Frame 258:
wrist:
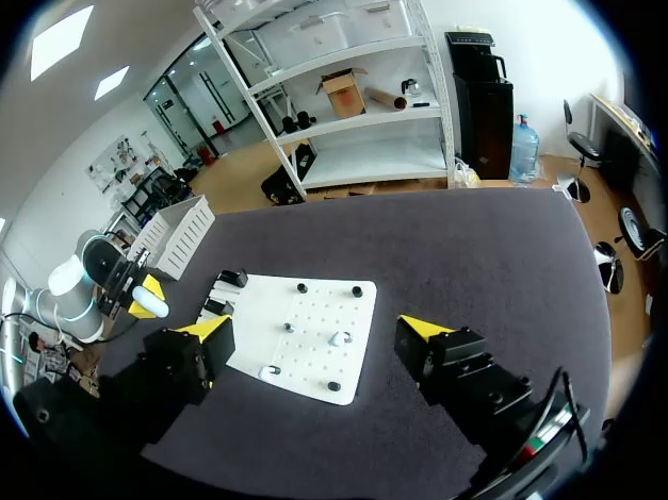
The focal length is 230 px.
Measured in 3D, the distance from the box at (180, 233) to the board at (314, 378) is 460 millimeters.
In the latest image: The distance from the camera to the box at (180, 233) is 459 millimeters.
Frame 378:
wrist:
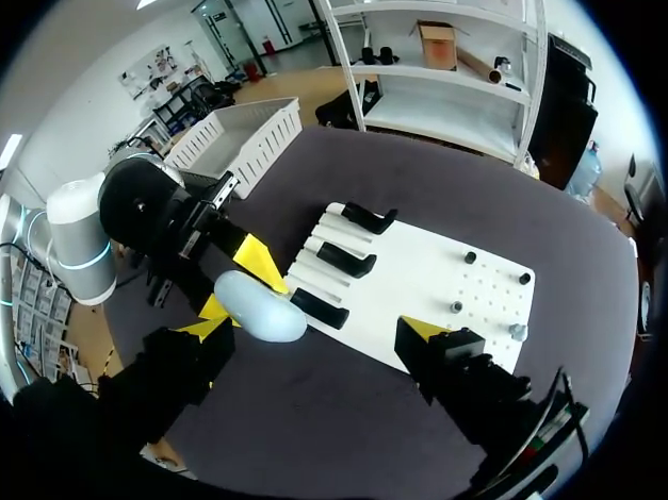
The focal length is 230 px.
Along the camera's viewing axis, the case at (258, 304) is 102 millimeters out.
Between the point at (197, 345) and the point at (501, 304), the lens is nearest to the point at (197, 345).
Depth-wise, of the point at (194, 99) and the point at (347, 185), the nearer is the point at (347, 185).
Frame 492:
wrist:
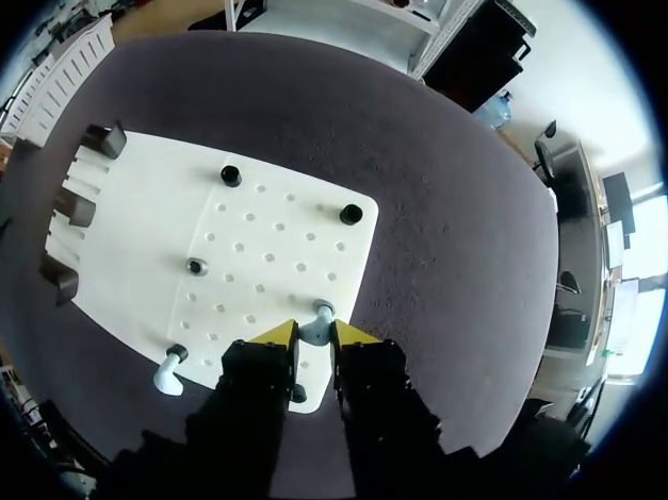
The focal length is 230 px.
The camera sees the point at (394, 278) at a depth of 158 millimeters.
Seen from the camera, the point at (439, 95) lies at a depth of 203 millimeters.
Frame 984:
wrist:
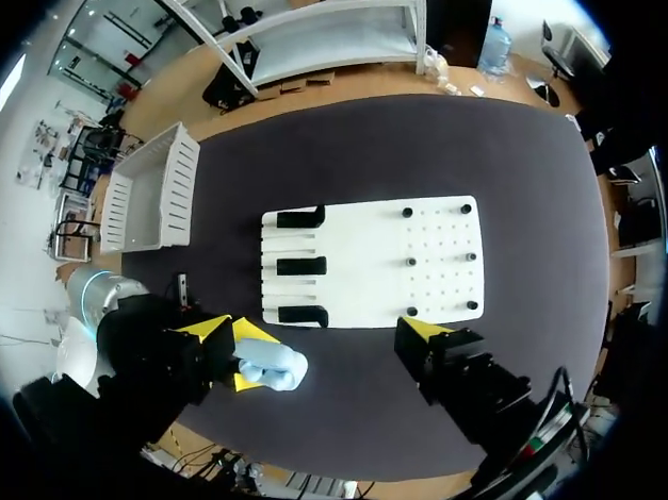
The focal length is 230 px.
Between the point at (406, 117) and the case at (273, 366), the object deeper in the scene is the point at (406, 117).
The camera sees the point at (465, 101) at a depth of 266 millimeters.
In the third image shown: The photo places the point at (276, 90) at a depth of 154 millimeters.
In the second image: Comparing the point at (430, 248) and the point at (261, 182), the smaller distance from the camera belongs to the point at (430, 248).
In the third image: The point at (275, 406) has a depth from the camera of 56 millimeters.
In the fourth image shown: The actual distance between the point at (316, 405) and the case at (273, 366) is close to 216 millimeters.
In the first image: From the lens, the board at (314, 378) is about 233 millimeters away.
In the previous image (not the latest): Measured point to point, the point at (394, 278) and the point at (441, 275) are 45 millimeters apart.
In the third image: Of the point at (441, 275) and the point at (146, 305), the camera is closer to the point at (146, 305).
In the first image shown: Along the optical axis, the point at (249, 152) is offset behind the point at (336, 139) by 1423 millimeters.
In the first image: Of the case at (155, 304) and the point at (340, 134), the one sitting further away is the point at (340, 134).
